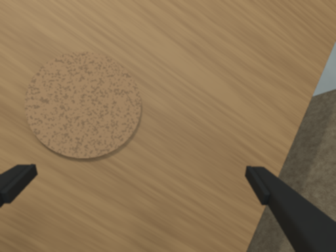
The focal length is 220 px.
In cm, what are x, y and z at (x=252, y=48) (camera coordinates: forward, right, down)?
(25.8, 9.8, -9.0)

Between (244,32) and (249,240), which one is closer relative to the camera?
(249,240)

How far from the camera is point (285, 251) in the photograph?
0.533m

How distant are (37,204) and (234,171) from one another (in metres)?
0.180

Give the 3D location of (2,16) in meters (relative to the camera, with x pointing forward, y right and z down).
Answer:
(0.195, -0.145, -0.096)

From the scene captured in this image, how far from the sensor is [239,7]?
0.263 metres

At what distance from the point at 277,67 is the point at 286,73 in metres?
0.014

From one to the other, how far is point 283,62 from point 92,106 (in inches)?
8.80

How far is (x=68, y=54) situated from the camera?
200 millimetres

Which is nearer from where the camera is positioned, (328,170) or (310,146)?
(328,170)

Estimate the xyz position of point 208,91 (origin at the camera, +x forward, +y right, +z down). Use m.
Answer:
(0.235, 0.043, -0.036)

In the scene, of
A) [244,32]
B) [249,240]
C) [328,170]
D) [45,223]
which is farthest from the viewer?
[328,170]

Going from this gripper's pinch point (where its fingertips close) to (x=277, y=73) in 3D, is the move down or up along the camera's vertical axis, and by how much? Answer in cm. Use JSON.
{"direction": "up", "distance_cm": 8.2}

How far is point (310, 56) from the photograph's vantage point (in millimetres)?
279

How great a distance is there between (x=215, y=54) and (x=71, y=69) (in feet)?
0.487

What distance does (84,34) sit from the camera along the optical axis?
0.211 metres

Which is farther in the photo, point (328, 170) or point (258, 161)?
point (328, 170)

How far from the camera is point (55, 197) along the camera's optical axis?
0.602 ft

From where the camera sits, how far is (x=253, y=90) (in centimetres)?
24.9

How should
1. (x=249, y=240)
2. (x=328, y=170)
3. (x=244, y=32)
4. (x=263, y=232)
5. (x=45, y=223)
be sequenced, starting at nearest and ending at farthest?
1. (x=45, y=223)
2. (x=249, y=240)
3. (x=244, y=32)
4. (x=328, y=170)
5. (x=263, y=232)

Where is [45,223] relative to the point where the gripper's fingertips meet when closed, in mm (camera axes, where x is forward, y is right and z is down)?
(75, -86, 58)

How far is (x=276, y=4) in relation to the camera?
279 millimetres

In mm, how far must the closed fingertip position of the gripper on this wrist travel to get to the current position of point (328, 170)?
624

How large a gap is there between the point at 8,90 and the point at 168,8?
0.567 ft

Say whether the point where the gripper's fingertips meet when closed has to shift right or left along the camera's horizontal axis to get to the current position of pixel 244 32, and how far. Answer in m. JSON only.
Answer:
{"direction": "right", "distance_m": 0.101}

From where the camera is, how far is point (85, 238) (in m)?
0.184

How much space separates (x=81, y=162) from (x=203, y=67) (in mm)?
154
